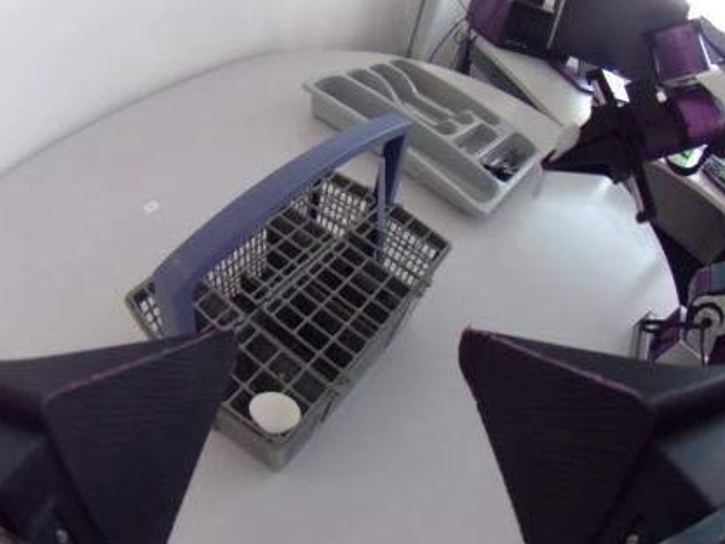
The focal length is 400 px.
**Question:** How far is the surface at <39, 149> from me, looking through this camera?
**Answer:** 46.3 cm.

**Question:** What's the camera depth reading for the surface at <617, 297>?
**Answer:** 50.7 cm.

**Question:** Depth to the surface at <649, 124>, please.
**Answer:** 25.4 cm.

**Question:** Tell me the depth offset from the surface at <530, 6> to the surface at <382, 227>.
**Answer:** -71.8 cm.

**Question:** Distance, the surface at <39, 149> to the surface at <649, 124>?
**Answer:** 80.7 cm.

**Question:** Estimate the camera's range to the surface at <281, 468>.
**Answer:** 28.8 cm.

